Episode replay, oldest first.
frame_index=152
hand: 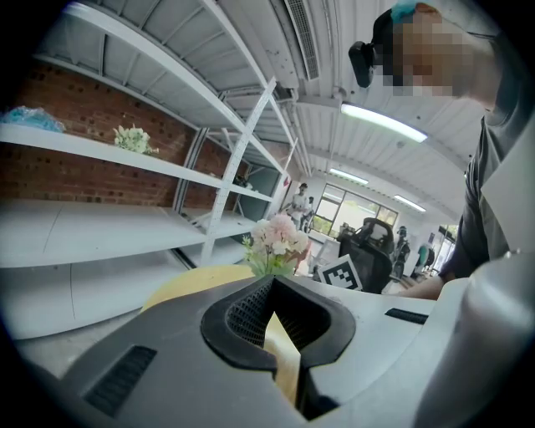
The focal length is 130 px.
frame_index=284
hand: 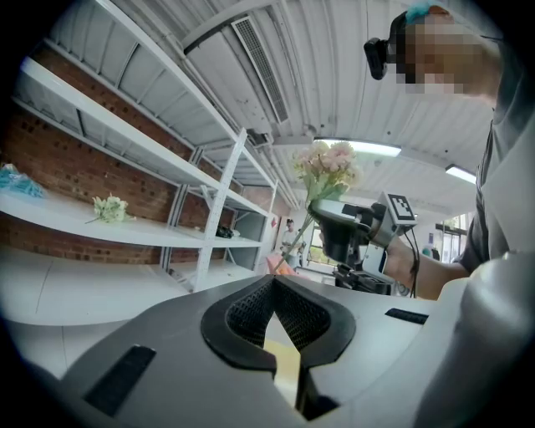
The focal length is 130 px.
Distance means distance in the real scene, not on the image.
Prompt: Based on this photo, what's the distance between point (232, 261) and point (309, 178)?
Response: 6.3 feet

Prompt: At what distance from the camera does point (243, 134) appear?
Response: 3.2 feet

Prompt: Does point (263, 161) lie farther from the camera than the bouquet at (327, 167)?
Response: yes

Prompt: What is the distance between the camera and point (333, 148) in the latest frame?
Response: 0.7 feet

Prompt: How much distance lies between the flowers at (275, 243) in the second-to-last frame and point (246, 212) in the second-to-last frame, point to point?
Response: 5.9 feet

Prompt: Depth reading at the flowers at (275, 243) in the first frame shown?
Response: 0.8 feet

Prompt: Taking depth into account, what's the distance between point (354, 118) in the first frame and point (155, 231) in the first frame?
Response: 10.0 feet

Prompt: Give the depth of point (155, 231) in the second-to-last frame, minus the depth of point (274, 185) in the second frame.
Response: -3.8 feet

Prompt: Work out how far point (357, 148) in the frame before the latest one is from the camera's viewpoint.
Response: 8.2 feet

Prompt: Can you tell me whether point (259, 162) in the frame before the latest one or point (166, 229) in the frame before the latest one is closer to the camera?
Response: point (166, 229) in the frame before the latest one

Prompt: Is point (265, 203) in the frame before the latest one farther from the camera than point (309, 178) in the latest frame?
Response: yes

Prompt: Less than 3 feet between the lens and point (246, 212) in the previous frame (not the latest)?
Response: no

